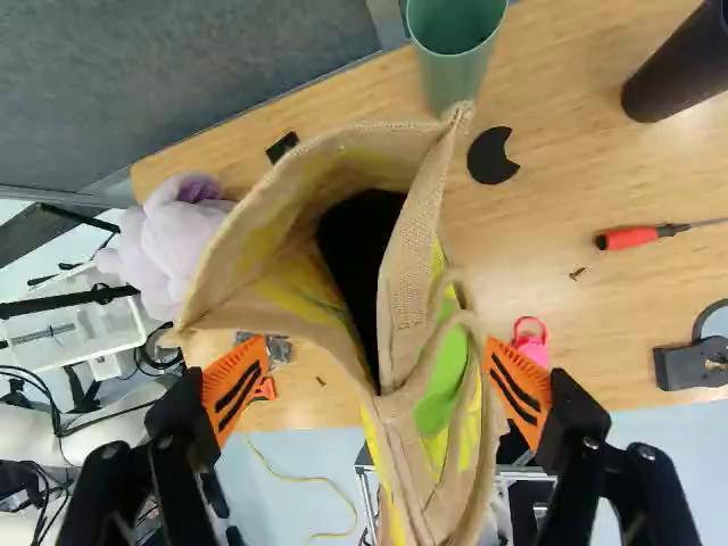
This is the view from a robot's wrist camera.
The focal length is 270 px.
What distance is the bag at (x=399, y=266) from the camera at? Use centimeters. Tell me briefly. About 15.1 cm.
How far does the spot at pixel (x=407, y=287) lie from the point of view of this shot? Use centimeters. Tell me briefly. Close to 15.9 cm.
For this image, determine the depth of the spot at pixel (x=152, y=321). Use centimeters. Tell me briefly. Approximately 62.2 cm.
Can you tell how far the spot at pixel (x=90, y=395) is from the camera? Use centimeters. Tell me briefly. Estimated at 164.5 cm.
